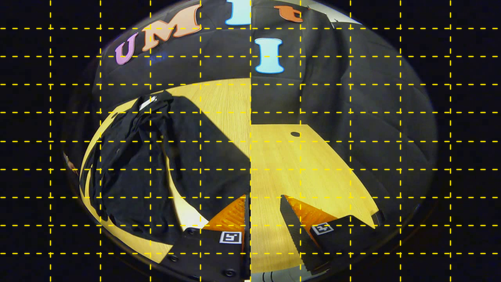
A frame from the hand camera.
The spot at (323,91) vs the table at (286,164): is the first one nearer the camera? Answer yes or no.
No
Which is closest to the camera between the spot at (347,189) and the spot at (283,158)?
spot at (347,189)
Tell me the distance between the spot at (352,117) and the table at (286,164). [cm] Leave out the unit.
66.8
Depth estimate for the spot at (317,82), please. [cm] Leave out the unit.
58.8
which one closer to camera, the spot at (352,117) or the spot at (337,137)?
spot at (352,117)
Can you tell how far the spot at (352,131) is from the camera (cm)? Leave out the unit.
64.4
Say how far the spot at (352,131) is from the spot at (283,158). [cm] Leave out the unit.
63.6
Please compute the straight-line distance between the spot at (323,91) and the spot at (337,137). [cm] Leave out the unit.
40.6
